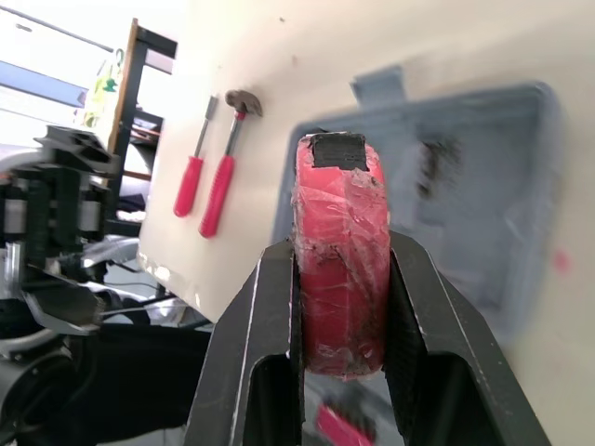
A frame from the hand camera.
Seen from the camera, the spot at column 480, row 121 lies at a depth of 0.183 metres.
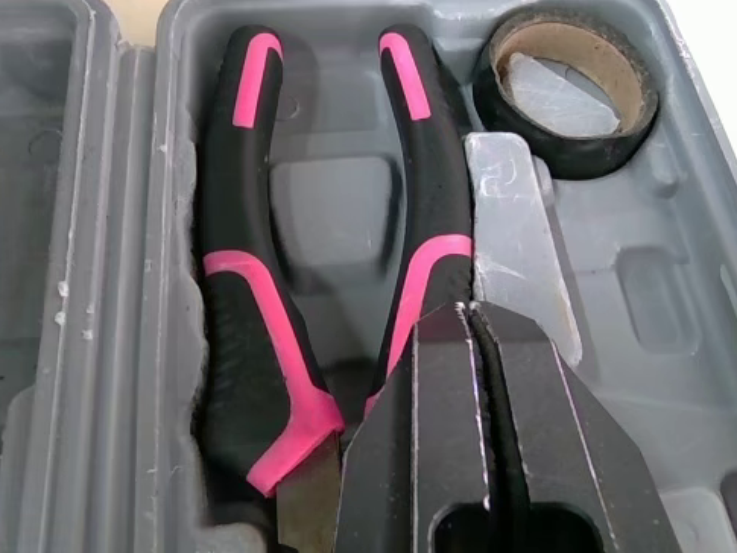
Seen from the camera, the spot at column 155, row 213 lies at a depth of 0.100 metres.
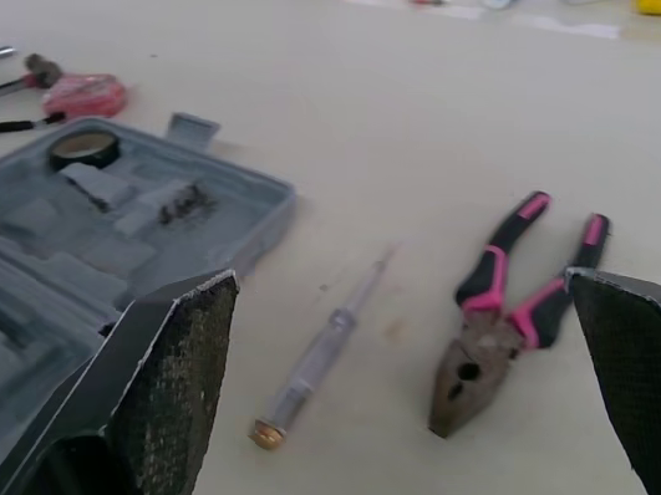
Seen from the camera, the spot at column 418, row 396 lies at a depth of 0.194 metres.
